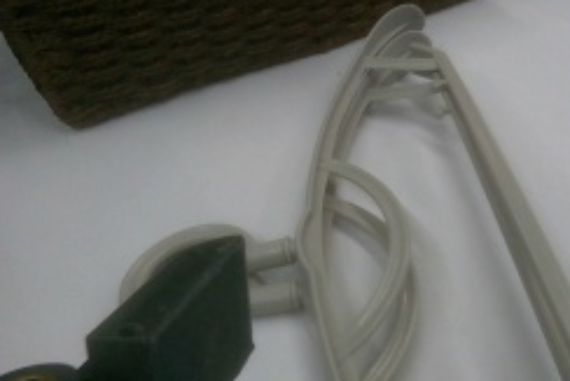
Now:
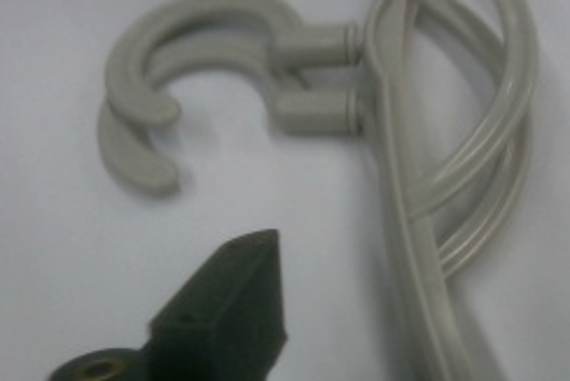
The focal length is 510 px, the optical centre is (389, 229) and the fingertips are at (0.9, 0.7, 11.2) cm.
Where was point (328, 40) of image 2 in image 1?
[272, 250]
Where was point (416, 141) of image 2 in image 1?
[340, 306]
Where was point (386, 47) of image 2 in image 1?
[311, 247]
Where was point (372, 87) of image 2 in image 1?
[304, 276]
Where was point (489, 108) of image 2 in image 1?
[386, 268]
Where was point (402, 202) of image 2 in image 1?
[331, 350]
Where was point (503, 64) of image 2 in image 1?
[387, 237]
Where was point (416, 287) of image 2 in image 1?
out of view
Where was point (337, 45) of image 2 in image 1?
[278, 253]
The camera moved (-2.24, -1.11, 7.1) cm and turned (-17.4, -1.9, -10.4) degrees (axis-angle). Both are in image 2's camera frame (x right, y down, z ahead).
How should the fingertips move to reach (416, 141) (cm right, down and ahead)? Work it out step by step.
Match in image 1: (340, 306)
Lens distortion: small
With the camera's turn undone = (340, 306) rotated by (17.4, 1.9, 10.4) degrees = (358, 142)
Shift in x = 358 - 416 = -58 px
Pixels from centre = 358 - 389 = -31 px
Depth = (focal length * move right - pixels from centre * move ahead) / shift = (510 * (-2.24) - (-31) * 7.1) / (-58) = (-1142.4 - (-220.1)) / (-58) = -922.3 / (-58) = 15.9 cm
Right of the camera = (x - centre x) * depth / focal length = (416 - 389) * 15.9 / 510 = 0.8 cm
Down from the camera = (y - centre y) * depth / focal length = (141 - 229) * 15.9 / 510 = -2.7 cm
Offset = (right, down, depth) - fingertips = (0.8, -2.7, 15.9) - (0.9, 0.7, 11.2) = (-0.1, -3.4, 4.7) cm
Between the fingers? no
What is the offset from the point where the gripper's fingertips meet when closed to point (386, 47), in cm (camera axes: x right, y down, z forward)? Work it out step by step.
Match in image 1: (311, 247)
Lens distortion: small
With the camera's turn undone = (311, 247) rotated by (17.4, 1.9, 10.4) degrees = (338, 76)
Shift in x = 338 - 386 = -48 px
Pixels from centre = 338 - 389 = -51 px
Depth = (focal length * move right - pixels from centre * move ahead) / shift = (510 * (-2.24) - (-51) * 7.1) / (-48) = (-1142.4 - (-362.1)) / (-48) = -780.3 / (-48) = 16.3 cm
Right of the camera = (x - centre x) * depth / focal length = (386 - 389) * 16.3 / 510 = -0.1 cm
Down from the camera = (y - centre y) * depth / focal length = (47 - 229) * 16.3 / 510 = -5.8 cm
Offset = (right, down, depth) - fingertips = (-0.1, -5.8, 16.3) - (0.9, 0.7, 11.2) = (-1.0, -6.5, 5.1) cm
Between the fingers? no
